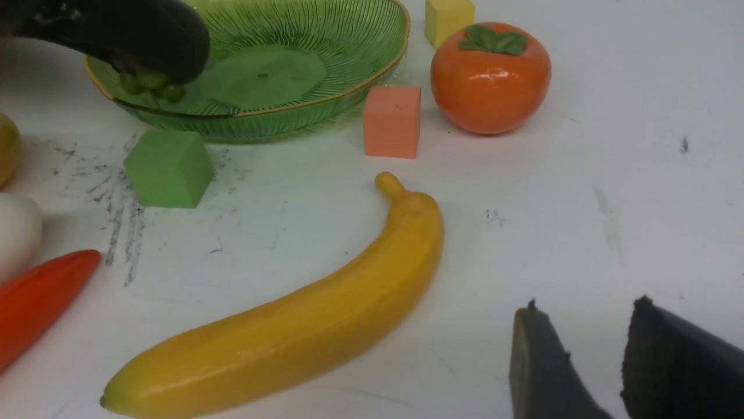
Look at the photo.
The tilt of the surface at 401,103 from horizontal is 3°.
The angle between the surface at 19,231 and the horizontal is 79°.
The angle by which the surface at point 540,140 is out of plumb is 90°.
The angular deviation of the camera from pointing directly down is 47°.
